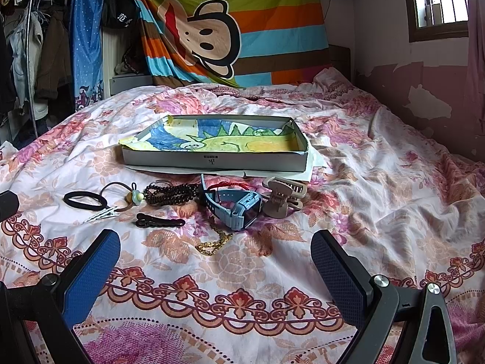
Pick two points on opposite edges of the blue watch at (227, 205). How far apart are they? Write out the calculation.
True size ≈ 7.3 cm
Opposite edges: (204, 197), (257, 215)
Apparent size = √((257 - 204)² + (215 - 197)²) = 56 px
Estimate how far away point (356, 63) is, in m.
1.504
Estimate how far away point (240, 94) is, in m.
1.399
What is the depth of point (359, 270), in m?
0.066
